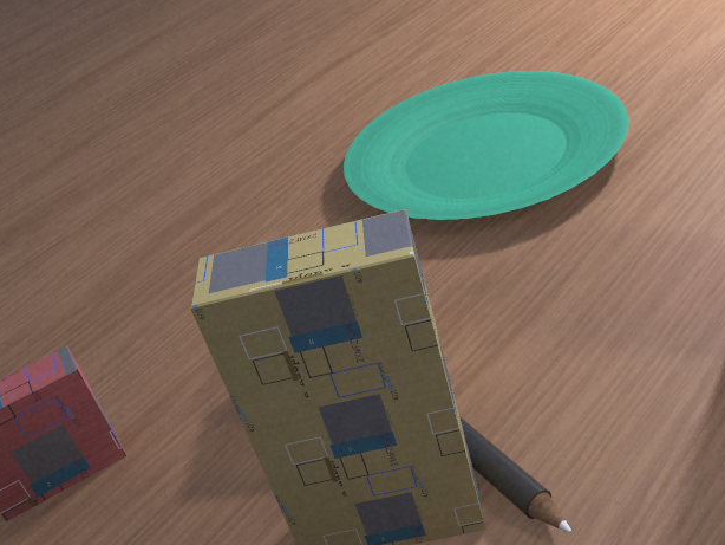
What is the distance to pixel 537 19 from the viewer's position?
0.939m

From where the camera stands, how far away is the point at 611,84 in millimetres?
791

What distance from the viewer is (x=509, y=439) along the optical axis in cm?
50.2

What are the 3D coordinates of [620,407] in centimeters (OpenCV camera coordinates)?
(14.0, 7.3, 50.0)

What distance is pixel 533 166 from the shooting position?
27.92 inches

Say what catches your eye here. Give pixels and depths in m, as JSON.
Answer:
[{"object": "marker", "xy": [511, 480], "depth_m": 0.459}, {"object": "box", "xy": [341, 385], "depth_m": 0.398}, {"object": "plate", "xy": [485, 144], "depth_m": 0.753}]

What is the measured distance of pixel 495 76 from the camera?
81.7cm

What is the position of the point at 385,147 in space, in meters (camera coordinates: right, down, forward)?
(0.019, -0.106, 0.776)

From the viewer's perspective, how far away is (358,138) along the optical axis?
0.783 metres

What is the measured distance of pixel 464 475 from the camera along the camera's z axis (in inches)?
17.11

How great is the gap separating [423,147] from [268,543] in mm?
394

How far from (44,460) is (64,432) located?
2.1 cm

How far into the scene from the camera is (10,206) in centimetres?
88.7
